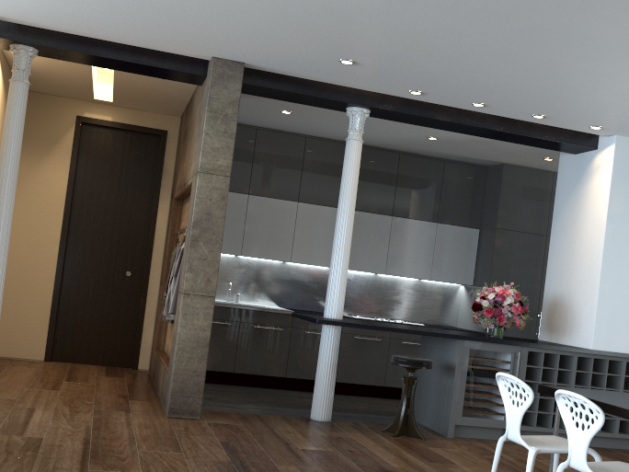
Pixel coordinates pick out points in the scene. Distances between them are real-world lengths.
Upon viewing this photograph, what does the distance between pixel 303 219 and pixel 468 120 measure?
2.73 m

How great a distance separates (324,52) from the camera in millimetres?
6315

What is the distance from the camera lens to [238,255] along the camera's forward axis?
956 centimetres

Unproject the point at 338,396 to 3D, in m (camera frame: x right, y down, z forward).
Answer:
(0.28, 1.83, 9.28)

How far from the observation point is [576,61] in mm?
5725

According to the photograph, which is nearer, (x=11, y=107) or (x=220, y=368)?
(x=11, y=107)

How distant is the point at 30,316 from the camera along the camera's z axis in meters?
9.18

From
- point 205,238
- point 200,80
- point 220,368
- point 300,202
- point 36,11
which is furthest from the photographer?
point 300,202

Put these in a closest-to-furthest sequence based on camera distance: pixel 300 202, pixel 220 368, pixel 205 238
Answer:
pixel 205 238 → pixel 220 368 → pixel 300 202

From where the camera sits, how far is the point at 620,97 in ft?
21.3

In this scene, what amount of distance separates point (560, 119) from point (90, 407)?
4.84 m

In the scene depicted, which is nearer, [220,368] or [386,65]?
[386,65]

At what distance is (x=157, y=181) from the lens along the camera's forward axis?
957 centimetres

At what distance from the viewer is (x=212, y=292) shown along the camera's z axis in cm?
677

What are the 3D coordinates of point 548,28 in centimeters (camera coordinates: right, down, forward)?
(147, -130, 516)

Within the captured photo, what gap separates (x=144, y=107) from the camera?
9358mm

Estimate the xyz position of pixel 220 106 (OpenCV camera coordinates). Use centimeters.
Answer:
(-78, -107, 683)

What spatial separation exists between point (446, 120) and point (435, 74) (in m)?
1.17

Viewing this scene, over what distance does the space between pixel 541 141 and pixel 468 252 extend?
2.55 meters

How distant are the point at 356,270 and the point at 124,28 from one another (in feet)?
14.8

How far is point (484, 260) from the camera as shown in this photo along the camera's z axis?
10105 millimetres

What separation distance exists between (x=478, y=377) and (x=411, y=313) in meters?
3.07

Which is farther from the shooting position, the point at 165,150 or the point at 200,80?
the point at 165,150
